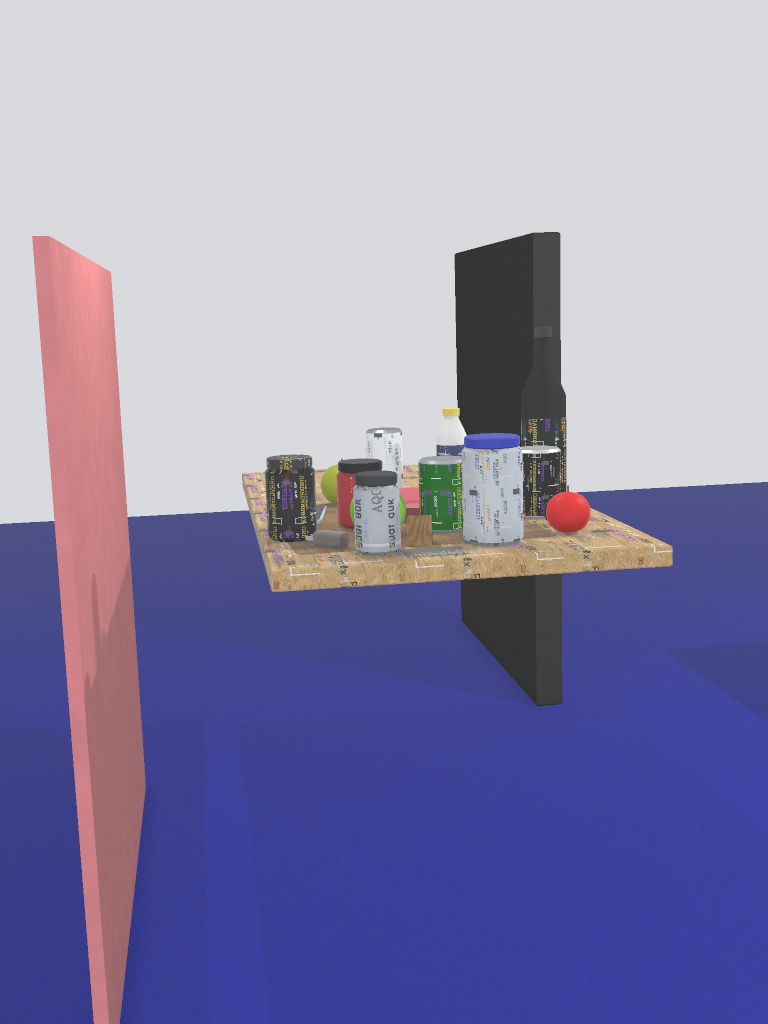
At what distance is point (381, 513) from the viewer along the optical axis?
62.40 inches

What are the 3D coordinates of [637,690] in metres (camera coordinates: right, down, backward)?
(0.692, 0.487, -3.162)

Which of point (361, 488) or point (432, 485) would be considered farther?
point (432, 485)

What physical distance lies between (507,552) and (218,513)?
4814 mm

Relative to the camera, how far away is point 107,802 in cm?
172.9

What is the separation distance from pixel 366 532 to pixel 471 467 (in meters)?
0.177

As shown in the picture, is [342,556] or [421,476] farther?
[421,476]

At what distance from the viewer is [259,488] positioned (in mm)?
2278

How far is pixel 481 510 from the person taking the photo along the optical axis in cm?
163.1

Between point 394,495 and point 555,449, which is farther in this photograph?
point 555,449

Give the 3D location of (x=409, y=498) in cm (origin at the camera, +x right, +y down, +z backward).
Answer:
(4.5, -2.4, -202.9)

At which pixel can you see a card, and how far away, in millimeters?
(434,551), 1616 millimeters

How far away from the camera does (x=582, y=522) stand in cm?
170.1

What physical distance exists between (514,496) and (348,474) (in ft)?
0.952

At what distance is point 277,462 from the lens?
169.9 cm

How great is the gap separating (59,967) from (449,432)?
43.65 inches

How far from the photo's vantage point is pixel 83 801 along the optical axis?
152.7 centimetres

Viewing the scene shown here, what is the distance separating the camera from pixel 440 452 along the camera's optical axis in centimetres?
208.3
